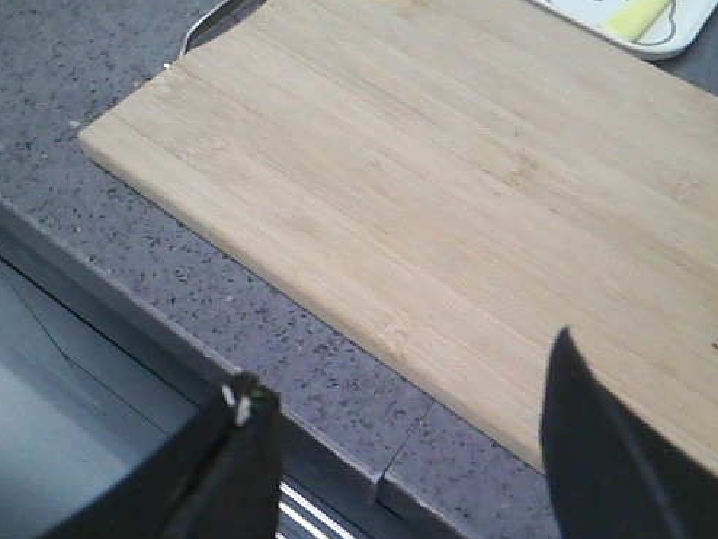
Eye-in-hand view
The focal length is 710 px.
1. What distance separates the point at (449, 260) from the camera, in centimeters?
33cm
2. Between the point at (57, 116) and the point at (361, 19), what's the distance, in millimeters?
174mm
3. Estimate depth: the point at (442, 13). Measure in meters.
0.41m
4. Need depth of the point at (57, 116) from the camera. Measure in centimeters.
38cm
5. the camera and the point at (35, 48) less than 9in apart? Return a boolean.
false
